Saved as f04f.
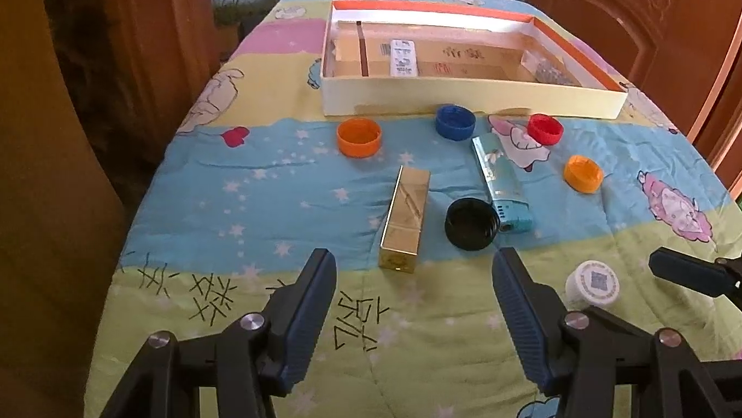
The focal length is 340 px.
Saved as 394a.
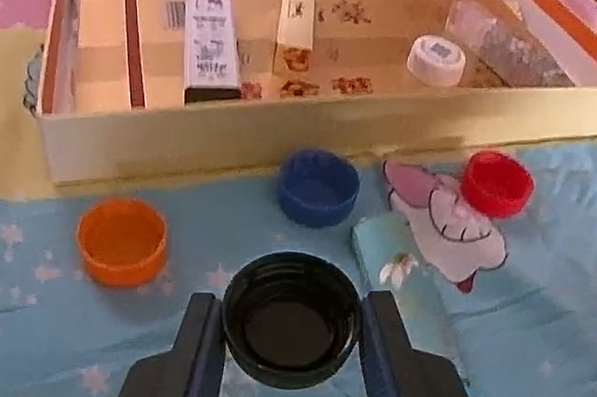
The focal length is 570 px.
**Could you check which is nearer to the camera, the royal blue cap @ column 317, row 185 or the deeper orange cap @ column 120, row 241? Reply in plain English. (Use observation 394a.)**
Comparing the royal blue cap @ column 317, row 185 with the deeper orange cap @ column 120, row 241, the nearer to the camera is the deeper orange cap.

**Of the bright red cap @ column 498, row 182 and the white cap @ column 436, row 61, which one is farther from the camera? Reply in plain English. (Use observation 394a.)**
Between the white cap @ column 436, row 61 and the bright red cap @ column 498, row 182, the more distant from the lens is the white cap.

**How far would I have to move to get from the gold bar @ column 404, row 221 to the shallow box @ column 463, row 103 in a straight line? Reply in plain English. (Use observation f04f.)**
From the gold bar @ column 404, row 221 to the shallow box @ column 463, row 103 it is 135 millimetres.

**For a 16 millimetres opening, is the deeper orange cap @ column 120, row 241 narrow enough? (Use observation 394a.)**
No.

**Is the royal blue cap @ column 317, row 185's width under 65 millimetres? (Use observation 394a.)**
Yes.

